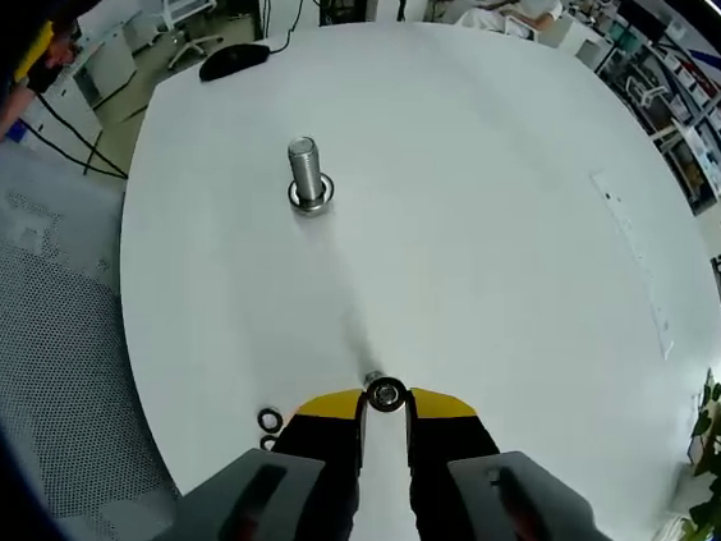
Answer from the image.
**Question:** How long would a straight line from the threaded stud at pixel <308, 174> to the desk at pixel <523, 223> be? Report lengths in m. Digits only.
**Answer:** 0.200

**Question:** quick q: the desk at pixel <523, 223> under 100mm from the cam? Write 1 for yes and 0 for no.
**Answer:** 0

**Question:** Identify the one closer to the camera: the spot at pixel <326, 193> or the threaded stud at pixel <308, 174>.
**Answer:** threaded stud at pixel <308, 174>

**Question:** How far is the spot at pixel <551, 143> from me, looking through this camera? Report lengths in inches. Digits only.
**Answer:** 10.6

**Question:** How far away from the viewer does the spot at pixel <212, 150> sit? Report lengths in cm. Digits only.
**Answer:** 23.9

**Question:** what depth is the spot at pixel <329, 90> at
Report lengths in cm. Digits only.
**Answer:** 27.2

